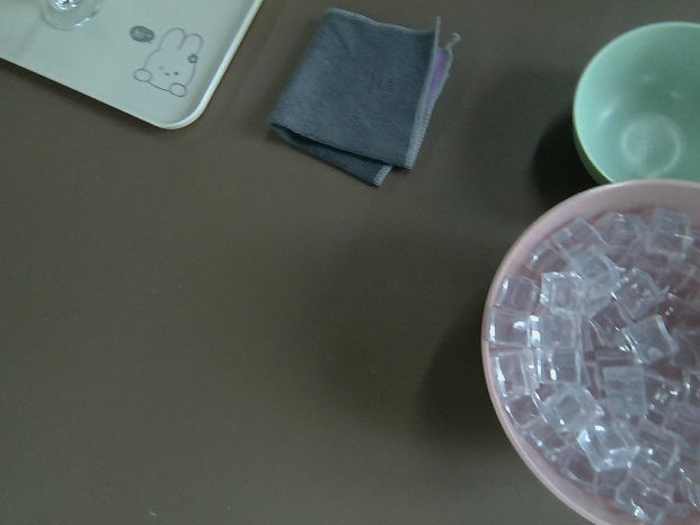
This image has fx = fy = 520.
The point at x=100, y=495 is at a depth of 42.2 centimeters.
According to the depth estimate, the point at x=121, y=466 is 42.4 centimeters from the camera.
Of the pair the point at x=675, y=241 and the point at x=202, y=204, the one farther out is the point at x=202, y=204.
